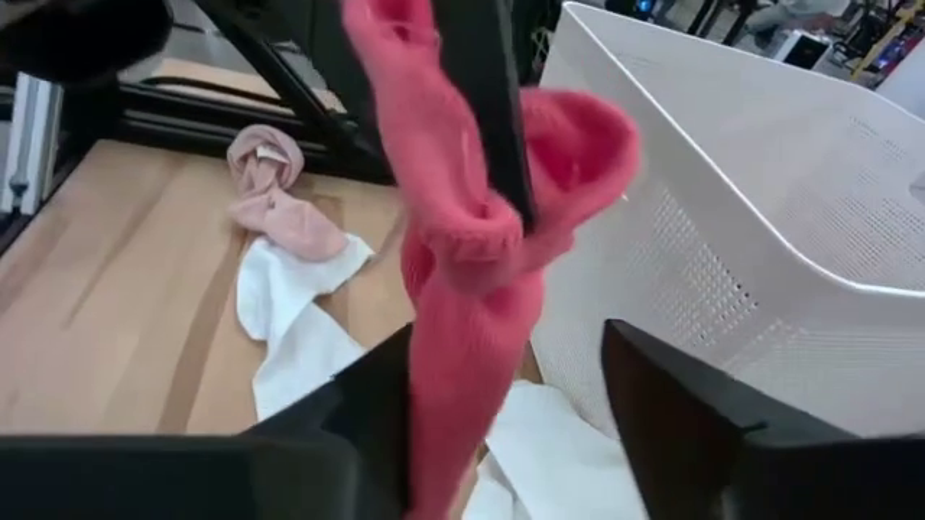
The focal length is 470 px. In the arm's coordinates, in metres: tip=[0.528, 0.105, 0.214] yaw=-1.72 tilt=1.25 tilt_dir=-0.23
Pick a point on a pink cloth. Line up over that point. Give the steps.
Pink cloth: at (270, 214)
Going straight down, the gripper lands at: (514, 342)
Error right in the picture ≈ -0.132 m
Error up in the picture ≈ 0.231 m
Picture right, in the arm's axes = (cos(yaw), sin(yaw)) = (cos(-1.72), sin(-1.72)) = (-0.149, -0.989)
Picture up, in the arm's axes = (-sin(yaw), cos(yaw)) = (0.989, -0.149)
Move = error right · picture right + error up · picture up = -0.132 · (-0.149, -0.989) + 0.231 · (0.989, -0.149) = (0.248, 0.096) m
Goal = tip + move = (0.528, 0.105) + (0.248, 0.096) = (0.776, 0.201) m
Length of the move = √(0.248² + 0.096²) = 0.266 m
Already lined up (within 0.02 m)? 0.266 ≥ 0.02, so no
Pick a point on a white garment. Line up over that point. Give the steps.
White garment: at (312, 348)
Going straight down, the gripper lands at: (514, 342)
Error right in the picture ≈ -0.073 m
Error up in the picture ≈ 0.133 m
Picture right, in the arm's axes = (cos(yaw), sin(yaw)) = (cos(-1.72), sin(-1.72)) = (-0.149, -0.989)
Picture up, in the arm's axes = (-sin(yaw), cos(yaw)) = (0.989, -0.149)
Move = error right · picture right + error up · picture up = -0.073 · (-0.149, -0.989) + 0.133 · (0.989, -0.149) = (0.142, 0.052) m
Goal = tip + move = (0.528, 0.105) + (0.142, 0.052) = (0.670, 0.157) m
Length of the move = √(0.142² + 0.052²) = 0.151 m
Already lined up (within 0.02 m)? 0.151 ≥ 0.02, so no
